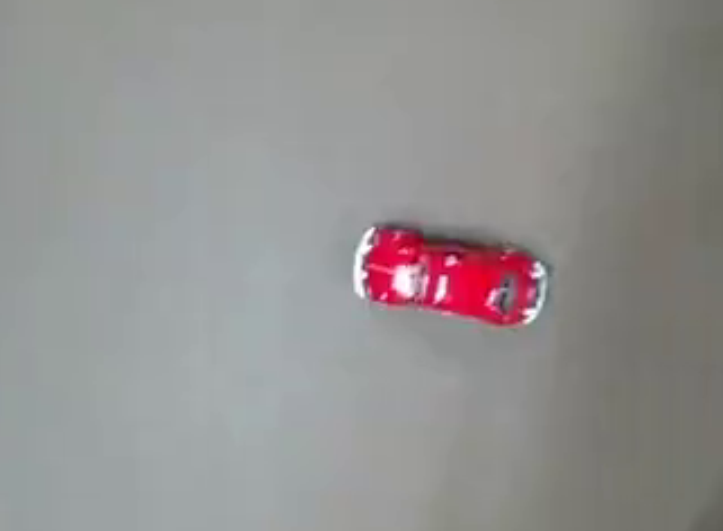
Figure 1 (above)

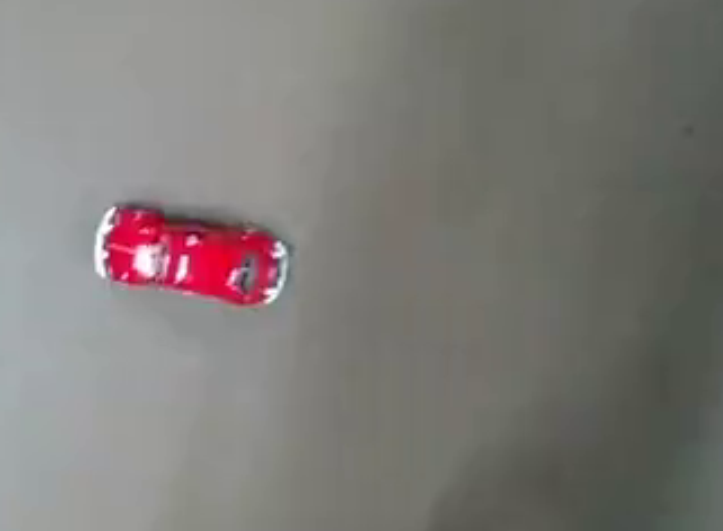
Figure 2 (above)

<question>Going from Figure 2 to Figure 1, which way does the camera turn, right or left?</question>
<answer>left</answer>
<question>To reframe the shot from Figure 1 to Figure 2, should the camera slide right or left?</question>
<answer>right</answer>
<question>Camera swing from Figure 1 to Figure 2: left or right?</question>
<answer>right</answer>
